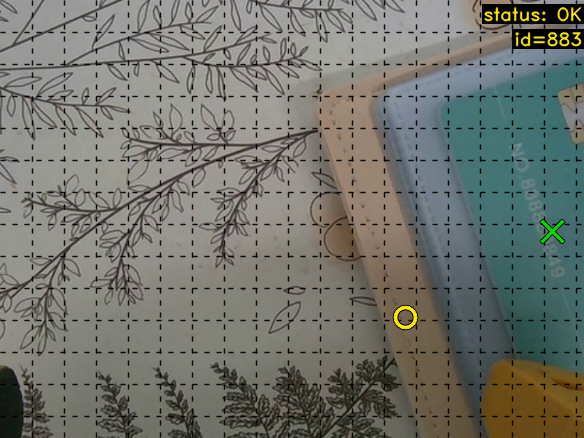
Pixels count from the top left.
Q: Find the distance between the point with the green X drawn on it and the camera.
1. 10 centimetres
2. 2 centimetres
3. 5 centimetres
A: 1
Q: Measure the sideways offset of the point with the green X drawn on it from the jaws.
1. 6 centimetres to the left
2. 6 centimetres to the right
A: 2
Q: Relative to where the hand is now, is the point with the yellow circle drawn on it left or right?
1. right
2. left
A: 1
